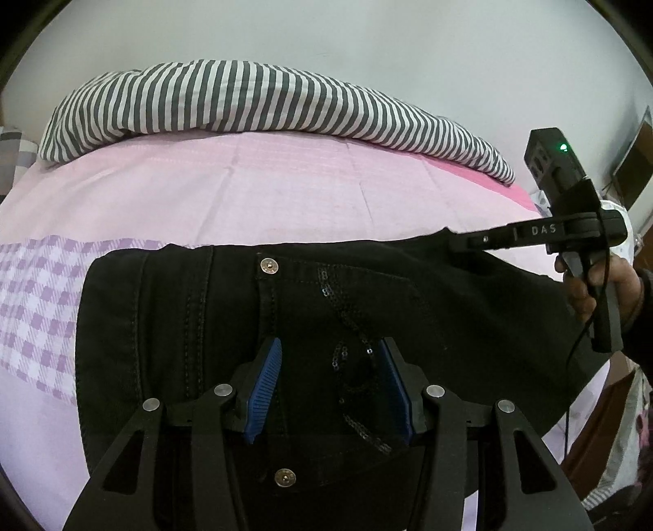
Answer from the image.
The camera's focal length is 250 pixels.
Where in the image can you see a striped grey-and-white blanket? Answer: [253, 102]
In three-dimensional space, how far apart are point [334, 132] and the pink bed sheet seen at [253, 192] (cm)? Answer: 19.4 cm
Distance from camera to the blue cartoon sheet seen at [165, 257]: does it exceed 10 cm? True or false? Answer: No blue cartoon sheet visible
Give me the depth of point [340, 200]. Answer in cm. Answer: 25.1 cm
